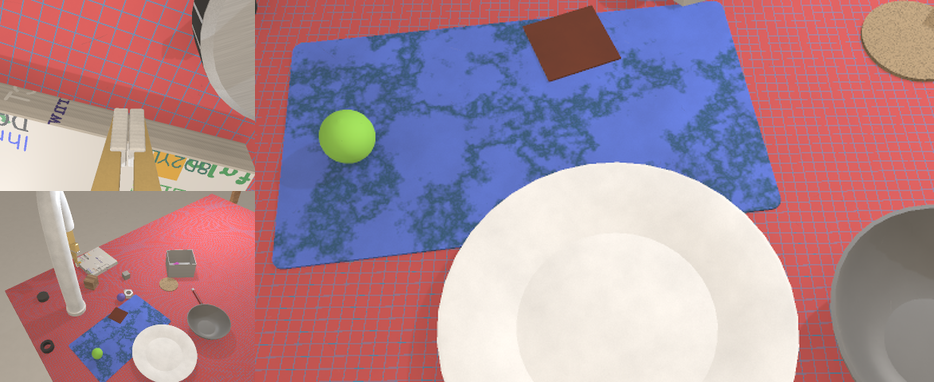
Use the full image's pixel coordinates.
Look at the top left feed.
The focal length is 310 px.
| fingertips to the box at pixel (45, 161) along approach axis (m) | 0.008 |
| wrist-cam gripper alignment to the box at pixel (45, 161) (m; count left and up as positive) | 0.043, -0.035 |
